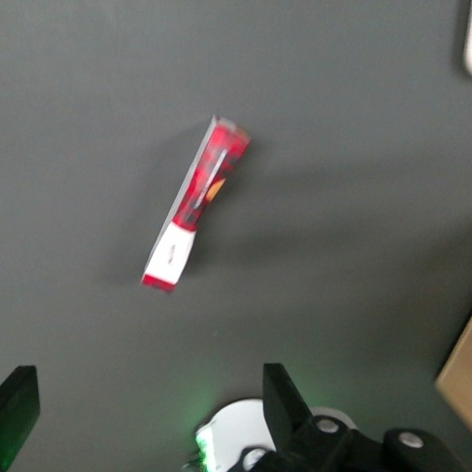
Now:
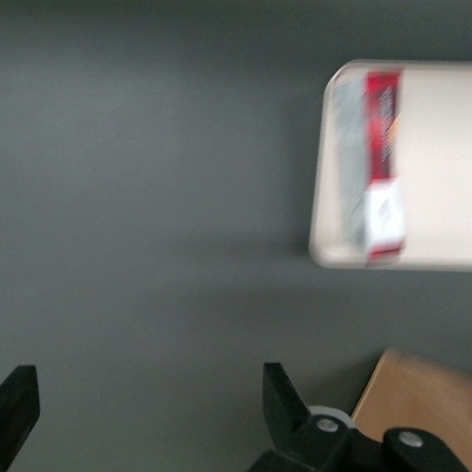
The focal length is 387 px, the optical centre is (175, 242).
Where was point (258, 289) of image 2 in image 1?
[405, 118]
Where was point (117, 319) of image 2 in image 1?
[245, 180]
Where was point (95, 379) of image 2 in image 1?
[226, 250]
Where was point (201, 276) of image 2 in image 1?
[337, 114]
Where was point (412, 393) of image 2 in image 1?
out of view
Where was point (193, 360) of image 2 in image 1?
[330, 214]
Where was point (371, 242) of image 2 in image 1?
out of view
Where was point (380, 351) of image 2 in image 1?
out of view
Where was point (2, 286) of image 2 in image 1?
[115, 163]
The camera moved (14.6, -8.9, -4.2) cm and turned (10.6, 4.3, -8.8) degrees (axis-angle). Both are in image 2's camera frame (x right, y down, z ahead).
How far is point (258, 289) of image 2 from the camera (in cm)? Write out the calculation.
In image 1: (405, 118)
Lens distortion: small
With the camera's turn undone = (405, 118) rotated by (-10.6, -4.3, 8.8) degrees = (371, 228)
Parallax in x = 371 - 258 = 113 px
Pixels from centre = 371 - 175 = 196 px
Depth = (focal length * move right - pixels from centre * move ahead) / parallax = (387 * 14.6 - 196 * (-4.2)) / 113 = (5650.2 - (-823.2)) / 113 = 6473.4 / 113 = 57.3 cm
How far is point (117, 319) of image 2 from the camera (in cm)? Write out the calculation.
In image 1: (245, 180)
Lens distortion: small
With the camera's turn undone = (245, 180) rotated by (-10.6, -4.3, 8.8) degrees = (218, 261)
Parallax in x = 218 - 117 = 101 px
Pixels from centre = 218 - 175 = 43 px
Depth = (focal length * move right - pixels from centre * move ahead) / parallax = (387 * 14.6 - 43 * (-4.2)) / 101 = (5650.2 - (-180.6)) / 101 = 5830.8 / 101 = 57.7 cm
